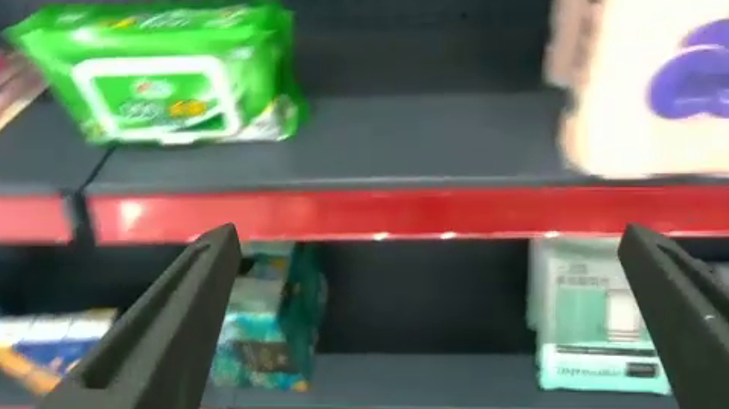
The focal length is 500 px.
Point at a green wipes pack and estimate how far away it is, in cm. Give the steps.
Position in the image: (168, 72)
Endpoints: (45, 76), (290, 70)
Size in pixels = sqrt((290 - 45)^2 + (76 - 70)^2) = 245 px
Actual size ≈ 18.6 cm
Depth = focal length * actual size / size in pixels = 500 * 18.6 / 245 = 38.0 cm
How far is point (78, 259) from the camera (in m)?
0.806
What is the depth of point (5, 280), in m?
0.797
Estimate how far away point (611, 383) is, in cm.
67.6
